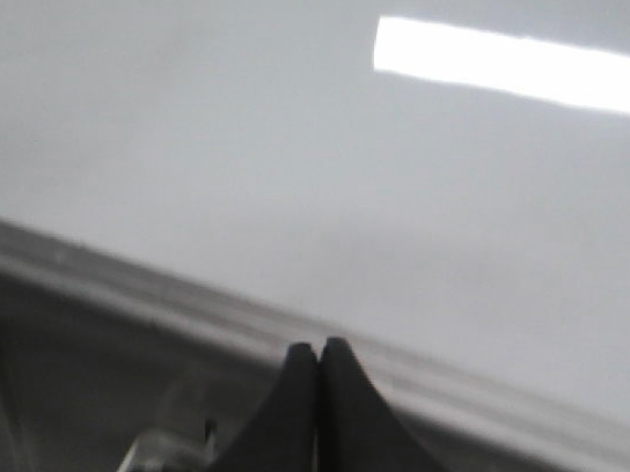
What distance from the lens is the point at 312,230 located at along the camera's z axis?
0.712ft

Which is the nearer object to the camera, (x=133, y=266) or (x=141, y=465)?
(x=133, y=266)

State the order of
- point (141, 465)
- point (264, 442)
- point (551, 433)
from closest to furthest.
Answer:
point (264, 442) → point (551, 433) → point (141, 465)

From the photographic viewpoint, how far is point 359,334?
20.9 centimetres

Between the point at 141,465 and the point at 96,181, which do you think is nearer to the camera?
the point at 96,181

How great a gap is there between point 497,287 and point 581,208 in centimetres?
4.0

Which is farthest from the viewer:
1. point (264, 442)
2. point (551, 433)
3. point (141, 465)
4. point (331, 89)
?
point (141, 465)

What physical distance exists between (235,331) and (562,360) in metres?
0.120

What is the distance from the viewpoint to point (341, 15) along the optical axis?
21.9cm

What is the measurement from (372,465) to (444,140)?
158 mm

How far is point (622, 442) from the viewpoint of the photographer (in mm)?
192

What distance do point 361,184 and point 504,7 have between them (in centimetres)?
8.3

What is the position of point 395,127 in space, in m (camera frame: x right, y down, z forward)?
(0.030, -0.041, 0.213)

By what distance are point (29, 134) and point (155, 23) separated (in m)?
0.070

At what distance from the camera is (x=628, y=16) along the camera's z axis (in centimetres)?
19.9

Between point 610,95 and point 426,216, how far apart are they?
0.077 metres

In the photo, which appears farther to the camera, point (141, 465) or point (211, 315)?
point (141, 465)

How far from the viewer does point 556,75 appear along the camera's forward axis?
0.203 meters

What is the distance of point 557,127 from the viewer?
0.663ft

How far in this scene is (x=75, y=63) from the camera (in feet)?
0.784

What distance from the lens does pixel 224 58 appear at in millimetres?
227

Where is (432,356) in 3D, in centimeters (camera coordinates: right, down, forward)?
(4.2, 4.3, 20.3)

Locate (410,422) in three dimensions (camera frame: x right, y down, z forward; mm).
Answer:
(35, 69, 210)
